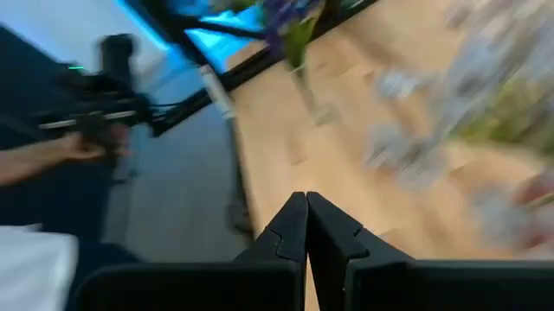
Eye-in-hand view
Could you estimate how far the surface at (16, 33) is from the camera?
2.224 m

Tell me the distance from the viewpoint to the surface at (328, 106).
0.601 m

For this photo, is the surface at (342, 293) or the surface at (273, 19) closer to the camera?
the surface at (342, 293)

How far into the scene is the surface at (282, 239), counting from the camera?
0.067 m

